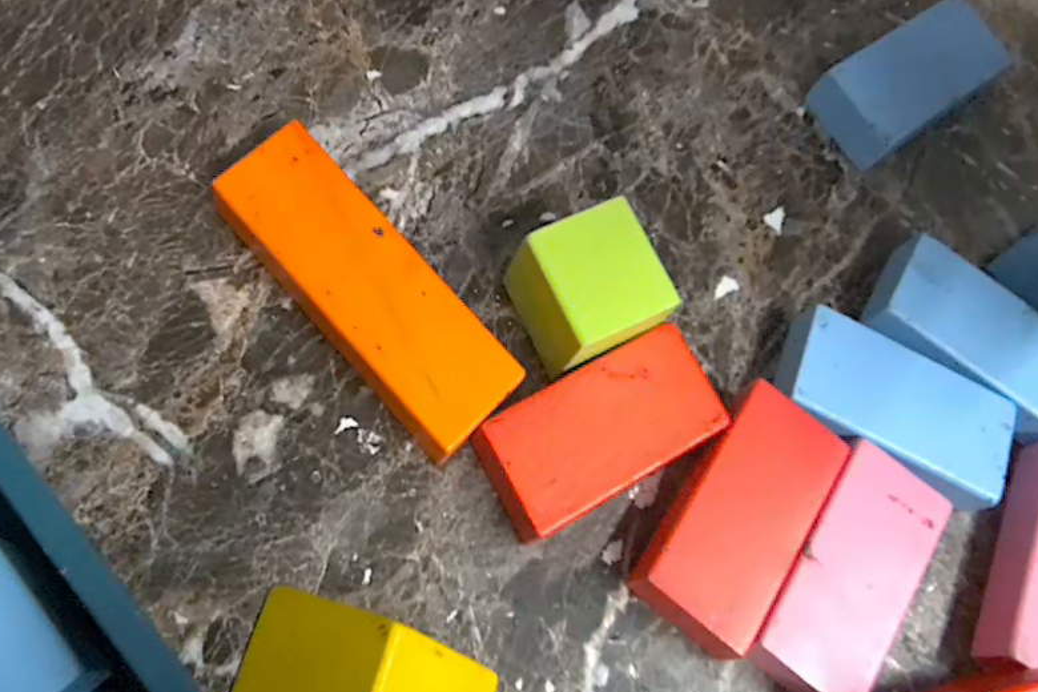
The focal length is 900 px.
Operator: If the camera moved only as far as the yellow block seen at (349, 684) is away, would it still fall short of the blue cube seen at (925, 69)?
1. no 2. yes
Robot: 2
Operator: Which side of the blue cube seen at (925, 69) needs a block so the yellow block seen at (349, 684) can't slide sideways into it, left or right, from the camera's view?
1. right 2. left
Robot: 2
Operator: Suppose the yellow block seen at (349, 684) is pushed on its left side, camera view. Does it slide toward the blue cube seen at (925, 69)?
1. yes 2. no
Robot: 1
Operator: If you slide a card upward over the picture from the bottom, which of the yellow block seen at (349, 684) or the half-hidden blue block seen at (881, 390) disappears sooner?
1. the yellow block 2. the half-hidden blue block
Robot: 1
